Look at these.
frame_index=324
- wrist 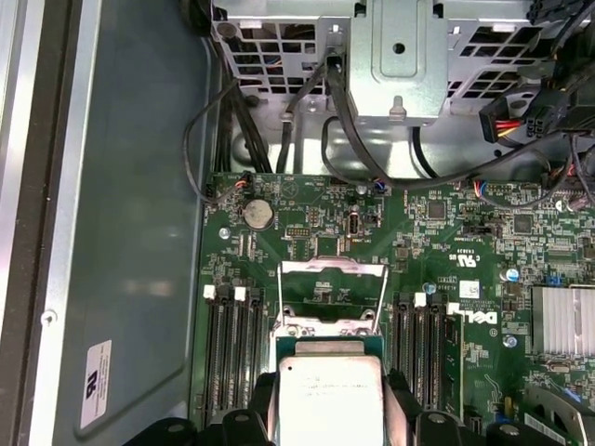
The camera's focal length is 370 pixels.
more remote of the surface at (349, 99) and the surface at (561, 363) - the surface at (561, 363)
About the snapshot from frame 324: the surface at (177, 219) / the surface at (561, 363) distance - 26cm
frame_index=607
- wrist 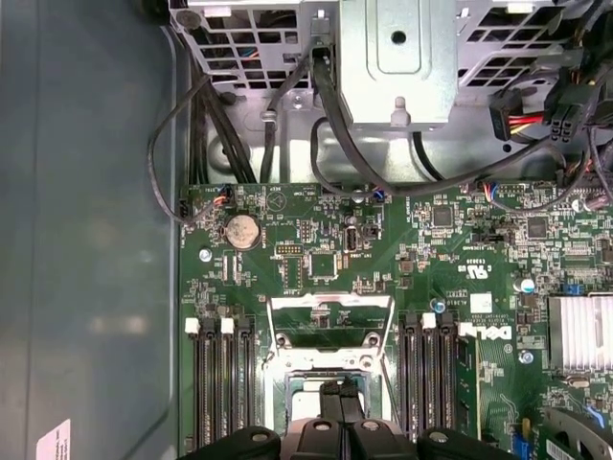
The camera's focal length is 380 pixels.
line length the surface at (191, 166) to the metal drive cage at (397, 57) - 15cm
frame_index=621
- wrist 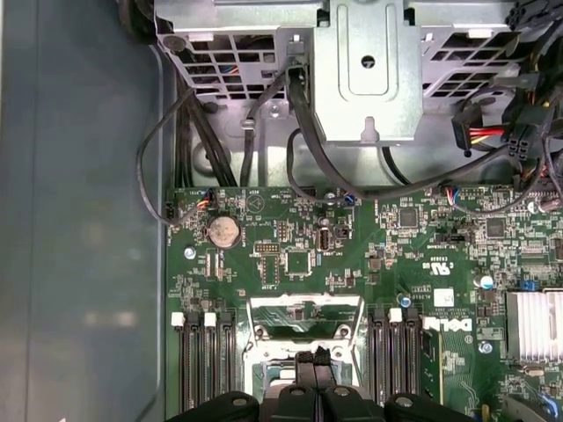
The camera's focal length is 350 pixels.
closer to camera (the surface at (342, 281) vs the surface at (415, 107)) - the surface at (415, 107)
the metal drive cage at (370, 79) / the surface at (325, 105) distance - 2cm
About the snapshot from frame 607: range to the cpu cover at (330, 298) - 23cm
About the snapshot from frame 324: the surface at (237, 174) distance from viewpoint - 26cm
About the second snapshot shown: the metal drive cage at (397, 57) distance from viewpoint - 15cm
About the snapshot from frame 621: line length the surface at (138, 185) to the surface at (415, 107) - 15cm
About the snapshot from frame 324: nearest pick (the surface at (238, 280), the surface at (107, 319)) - the surface at (107, 319)
